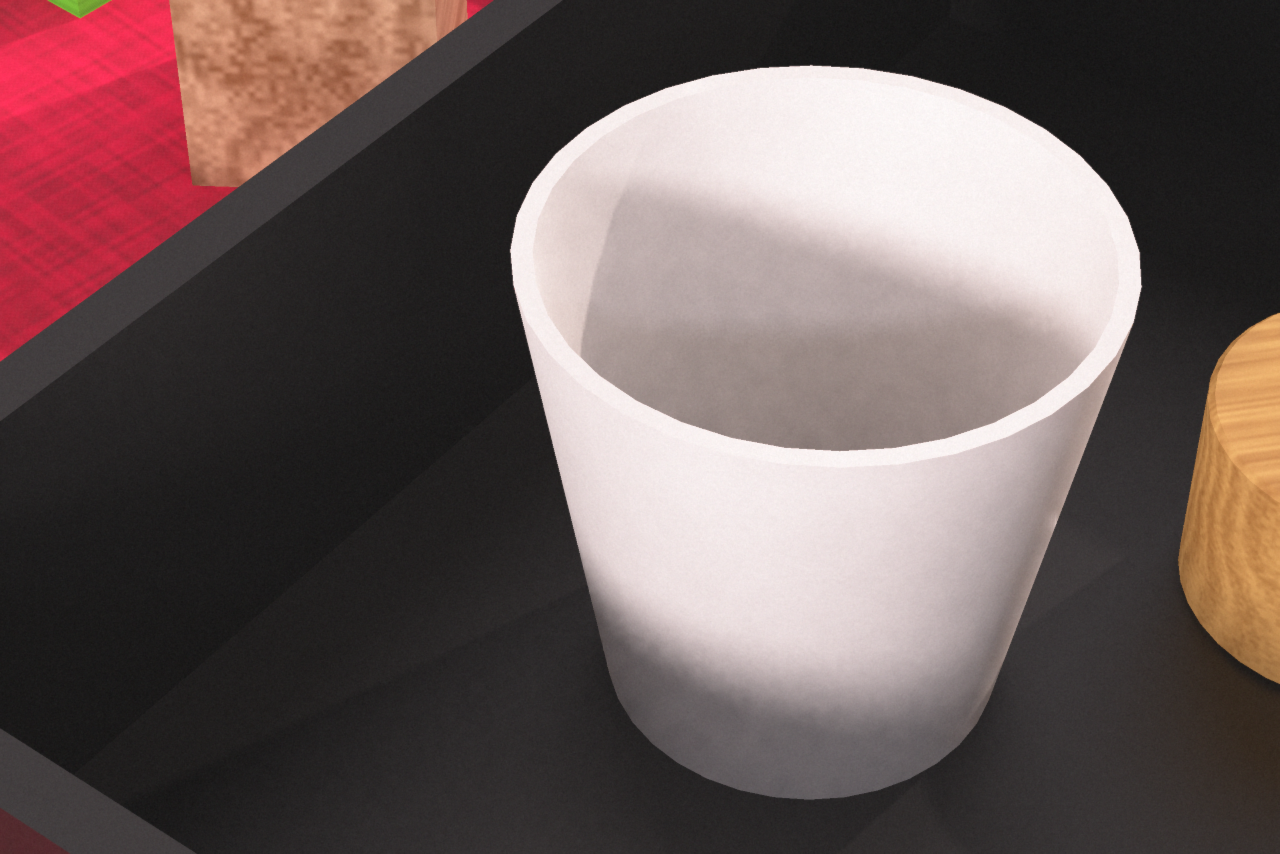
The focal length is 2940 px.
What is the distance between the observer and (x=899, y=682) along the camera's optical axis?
0.413 metres

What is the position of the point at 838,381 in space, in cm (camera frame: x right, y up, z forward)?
(3.1, 0.7, 46.0)

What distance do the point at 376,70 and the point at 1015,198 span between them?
0.145m

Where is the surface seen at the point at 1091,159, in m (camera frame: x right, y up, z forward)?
(0.084, 0.050, 0.548)

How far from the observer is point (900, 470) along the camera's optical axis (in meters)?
0.372

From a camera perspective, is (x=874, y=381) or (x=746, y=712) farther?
(x=874, y=381)

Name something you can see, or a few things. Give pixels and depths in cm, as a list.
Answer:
- cup [817,334]: 45.6 cm

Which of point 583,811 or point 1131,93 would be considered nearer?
point 583,811

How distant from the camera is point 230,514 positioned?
44.3 centimetres

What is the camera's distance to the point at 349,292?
44.5cm

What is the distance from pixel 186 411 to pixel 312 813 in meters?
0.062

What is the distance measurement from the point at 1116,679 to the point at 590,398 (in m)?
0.114

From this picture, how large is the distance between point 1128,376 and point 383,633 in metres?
0.138

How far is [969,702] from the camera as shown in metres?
0.432

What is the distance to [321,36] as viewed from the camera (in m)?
0.522

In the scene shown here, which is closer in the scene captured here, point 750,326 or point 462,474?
point 750,326

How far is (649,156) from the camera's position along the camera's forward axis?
0.430 meters

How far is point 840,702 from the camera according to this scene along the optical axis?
0.414 meters
